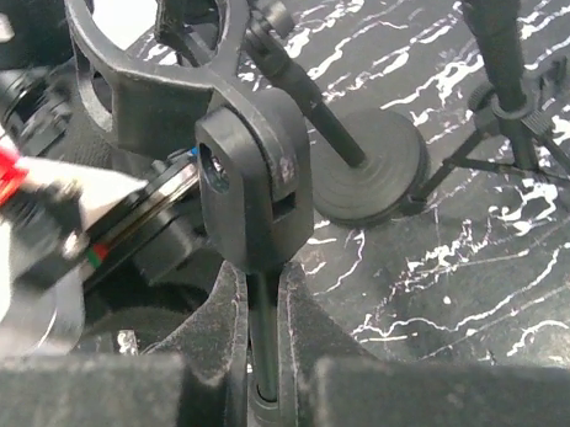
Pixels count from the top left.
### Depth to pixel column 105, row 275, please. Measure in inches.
6.4

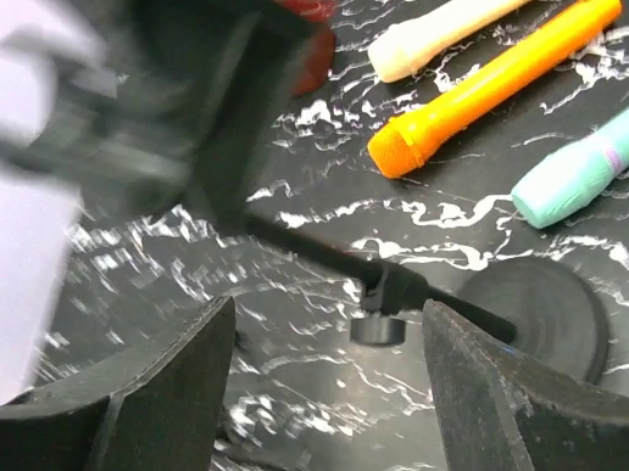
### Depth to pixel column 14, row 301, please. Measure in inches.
22.8

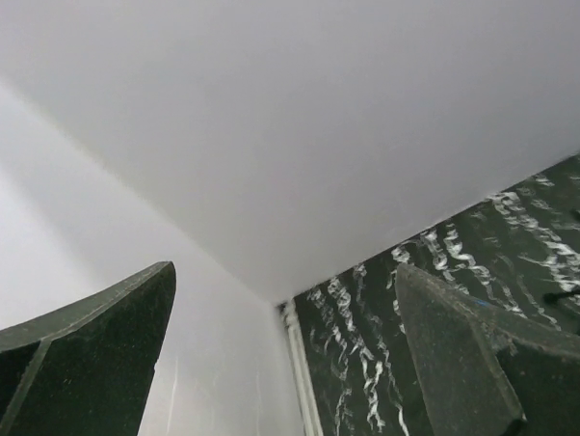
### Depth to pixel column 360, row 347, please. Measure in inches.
29.2

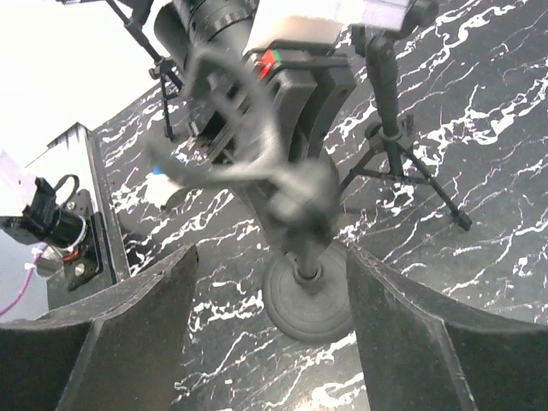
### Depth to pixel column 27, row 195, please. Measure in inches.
18.1

